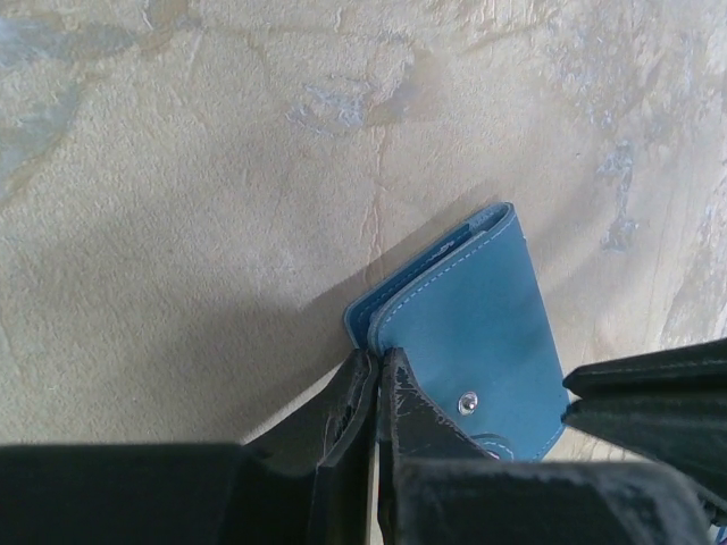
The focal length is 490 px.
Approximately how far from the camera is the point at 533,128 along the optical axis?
0.615ft

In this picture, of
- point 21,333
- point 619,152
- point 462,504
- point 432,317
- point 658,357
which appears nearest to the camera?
point 462,504

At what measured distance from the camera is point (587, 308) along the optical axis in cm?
23.6

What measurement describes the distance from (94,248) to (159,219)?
0.015m

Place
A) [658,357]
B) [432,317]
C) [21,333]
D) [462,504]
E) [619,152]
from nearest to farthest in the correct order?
[462,504] < [21,333] < [658,357] < [432,317] < [619,152]

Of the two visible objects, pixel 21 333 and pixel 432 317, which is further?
pixel 432 317

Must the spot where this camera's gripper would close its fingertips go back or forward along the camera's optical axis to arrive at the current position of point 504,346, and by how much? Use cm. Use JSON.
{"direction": "forward", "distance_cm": 3.0}

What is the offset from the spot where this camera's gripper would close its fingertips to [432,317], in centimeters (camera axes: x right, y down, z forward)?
(1.7, -1.2, 0.8)

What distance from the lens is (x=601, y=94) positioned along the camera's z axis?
0.209 metres

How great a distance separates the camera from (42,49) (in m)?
0.102

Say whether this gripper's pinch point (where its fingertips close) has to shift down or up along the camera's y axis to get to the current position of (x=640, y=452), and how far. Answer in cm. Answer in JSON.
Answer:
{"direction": "down", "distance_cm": 2.6}

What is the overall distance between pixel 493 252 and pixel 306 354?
2.85 inches

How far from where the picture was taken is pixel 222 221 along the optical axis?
12.7 centimetres

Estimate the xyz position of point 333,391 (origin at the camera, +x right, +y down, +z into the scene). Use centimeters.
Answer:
(-0.6, 2.5, 10.4)

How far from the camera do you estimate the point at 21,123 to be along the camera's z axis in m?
0.102

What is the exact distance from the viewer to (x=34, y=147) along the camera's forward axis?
104mm

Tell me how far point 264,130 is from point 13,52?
2.02 inches

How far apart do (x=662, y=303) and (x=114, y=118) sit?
0.301m

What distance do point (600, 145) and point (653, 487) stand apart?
21.9cm

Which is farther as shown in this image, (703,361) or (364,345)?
(364,345)

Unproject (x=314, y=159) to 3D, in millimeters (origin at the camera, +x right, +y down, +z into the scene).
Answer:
(-13, -31, 138)

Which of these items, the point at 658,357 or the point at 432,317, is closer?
the point at 658,357

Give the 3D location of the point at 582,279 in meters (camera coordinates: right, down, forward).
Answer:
(0.106, 0.004, 0.228)

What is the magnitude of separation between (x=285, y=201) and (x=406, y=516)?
114 millimetres

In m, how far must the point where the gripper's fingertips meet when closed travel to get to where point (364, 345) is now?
0.007

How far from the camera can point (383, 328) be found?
5.72 inches

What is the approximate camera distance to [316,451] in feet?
0.240
